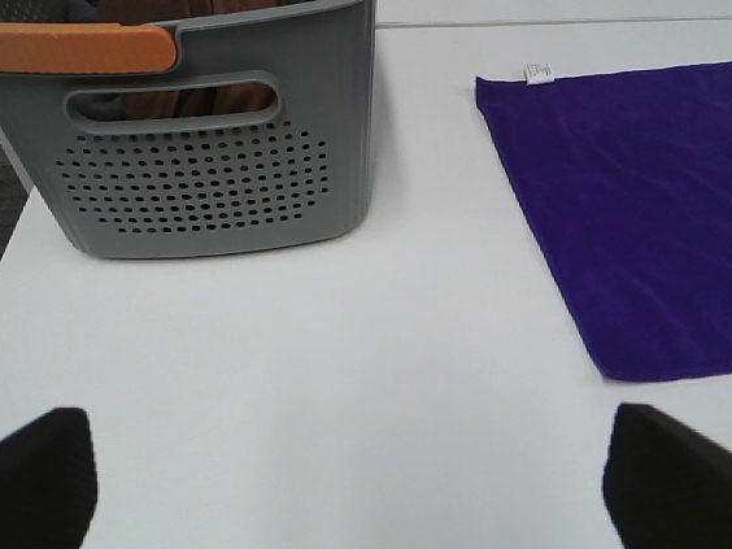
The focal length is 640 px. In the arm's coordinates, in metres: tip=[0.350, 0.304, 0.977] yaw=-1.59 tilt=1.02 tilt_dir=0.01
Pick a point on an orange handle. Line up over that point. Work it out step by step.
Orange handle: at (57, 44)
Where the gripper would land: below the picture
Error right in the picture ~ -0.149 m
Error up in the picture ~ 0.244 m
Picture right, in the arm's axes = (cos(yaw), sin(yaw)) = (cos(-1.59), sin(-1.59)) = (-0.019, -1.000)
Picture up, in the arm's axes = (-sin(yaw), cos(yaw)) = (1.000, -0.019)
Move = error right * picture right + error up * picture up = -0.149 * (-0.019, -1.000) + 0.244 * (1.000, -0.019) = (0.247, 0.144) m
Goal = tip + move = (0.350, 0.304) + (0.247, 0.144) = (0.597, 0.448) m
Distance to move = sqrt(0.247**2 + 0.144**2) = 0.286 m
Lined up already (within 0.02 m)? 0.286 >= 0.02, so no
